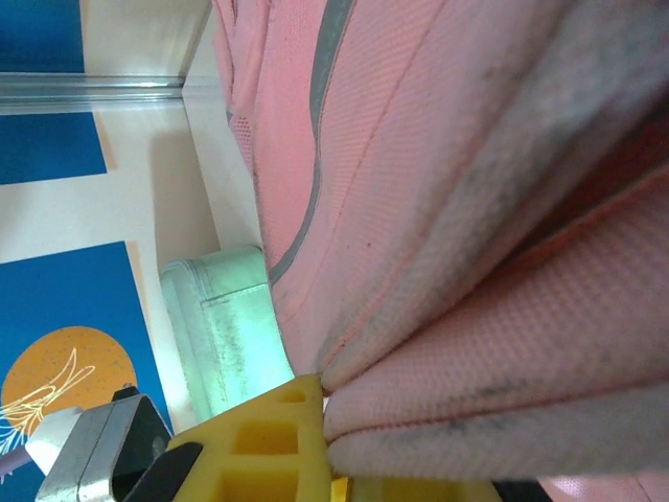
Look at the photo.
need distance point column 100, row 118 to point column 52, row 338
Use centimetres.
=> 34
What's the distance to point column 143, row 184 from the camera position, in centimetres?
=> 66
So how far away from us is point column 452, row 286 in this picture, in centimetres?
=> 6
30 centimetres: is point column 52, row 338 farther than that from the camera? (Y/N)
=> Y
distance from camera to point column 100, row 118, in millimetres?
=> 642
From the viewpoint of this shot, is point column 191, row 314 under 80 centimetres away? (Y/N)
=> Y
